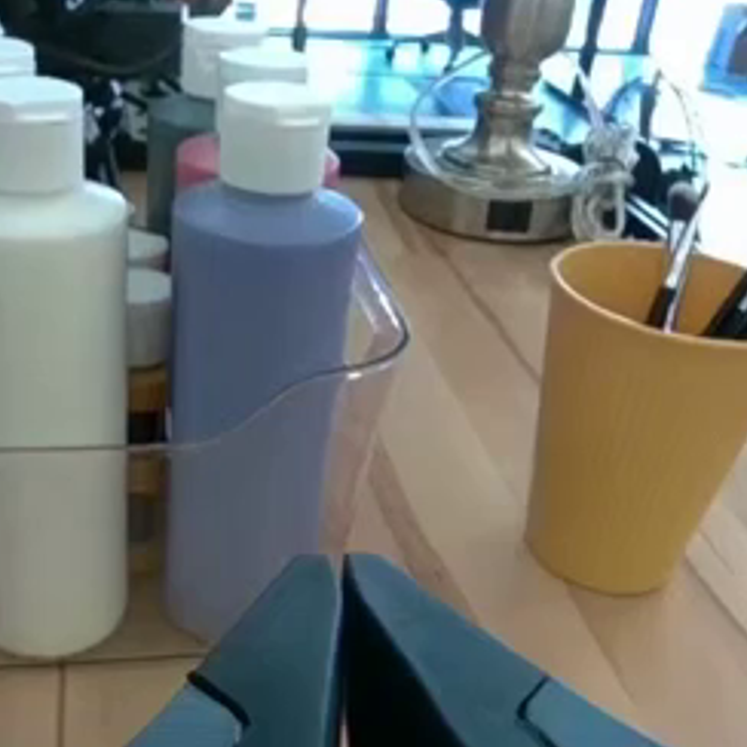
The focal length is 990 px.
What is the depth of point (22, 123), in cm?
22.3
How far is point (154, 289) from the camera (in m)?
0.281
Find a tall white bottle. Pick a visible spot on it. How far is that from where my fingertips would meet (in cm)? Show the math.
Where the fingertips would meet: pixel (362, 602), depth: about 10.9 cm
Tall white bottle: pixel (29, 225), depth: about 22.9 cm
Ahead = object depth - fingertip depth = 22.9 - 10.9 = 12.0 cm
Right of the fingertips: about -6.5 cm
Down from the fingertips: about -6.7 cm
Straight-line distance = sqrt(ahead^2 + right^2 + down^2) = sqrt(12.0^2 + (-6.5)^2 + (-6.7)^2) = 15.2 cm
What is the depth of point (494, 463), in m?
0.420
